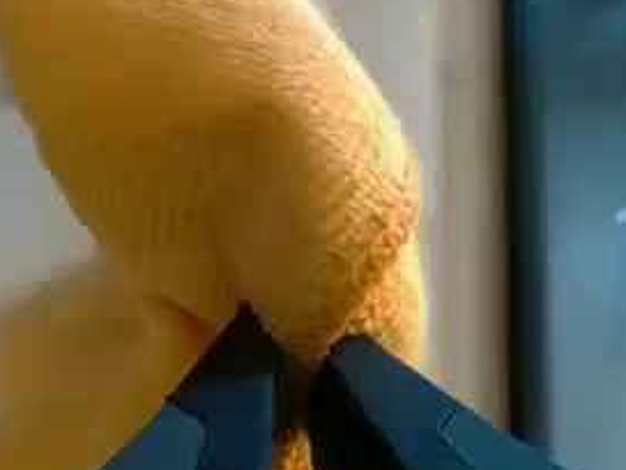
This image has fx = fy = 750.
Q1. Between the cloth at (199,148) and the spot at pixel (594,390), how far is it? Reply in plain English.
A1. approx 174.3 cm

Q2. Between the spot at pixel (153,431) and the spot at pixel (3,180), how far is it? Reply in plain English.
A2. approx 32.1 cm

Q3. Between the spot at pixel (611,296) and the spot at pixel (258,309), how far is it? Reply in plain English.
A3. approx 182.3 cm

